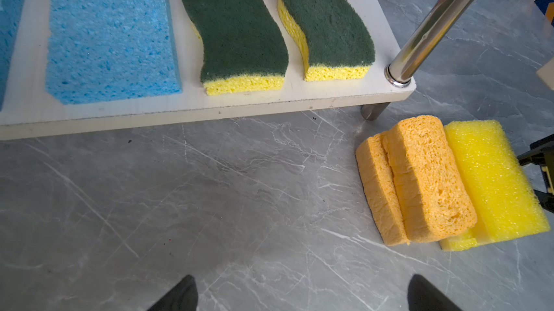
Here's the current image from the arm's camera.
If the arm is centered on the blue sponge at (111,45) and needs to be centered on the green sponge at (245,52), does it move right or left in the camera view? right
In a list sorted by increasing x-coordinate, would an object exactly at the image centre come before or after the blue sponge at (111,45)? after
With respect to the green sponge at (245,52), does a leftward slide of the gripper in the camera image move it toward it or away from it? toward it
